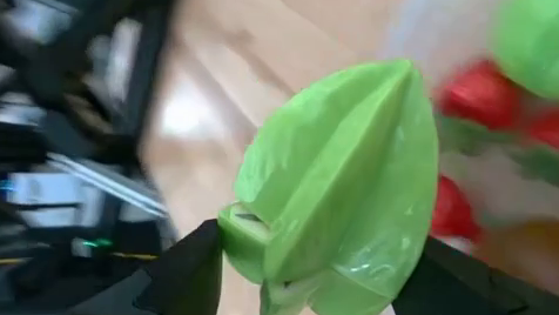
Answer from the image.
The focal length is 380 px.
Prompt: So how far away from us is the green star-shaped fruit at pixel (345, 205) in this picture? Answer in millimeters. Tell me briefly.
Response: 79 millimeters, roughly.

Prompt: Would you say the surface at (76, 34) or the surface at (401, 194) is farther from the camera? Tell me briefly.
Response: The surface at (76, 34) is more distant.

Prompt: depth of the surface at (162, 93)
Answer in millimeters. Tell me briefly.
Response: The depth is 472 millimeters.

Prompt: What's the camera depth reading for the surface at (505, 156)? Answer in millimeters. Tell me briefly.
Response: I'd estimate 165 millimeters.

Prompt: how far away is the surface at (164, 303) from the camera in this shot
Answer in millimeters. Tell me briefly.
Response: I'd estimate 60 millimeters.

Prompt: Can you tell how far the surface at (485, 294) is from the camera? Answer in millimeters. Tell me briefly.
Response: 63 millimeters or so.

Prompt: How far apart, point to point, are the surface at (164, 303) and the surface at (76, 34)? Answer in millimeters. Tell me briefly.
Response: I'd say 181 millimeters.

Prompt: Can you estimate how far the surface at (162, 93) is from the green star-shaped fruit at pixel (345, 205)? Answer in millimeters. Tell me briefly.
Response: 433 millimeters or so.

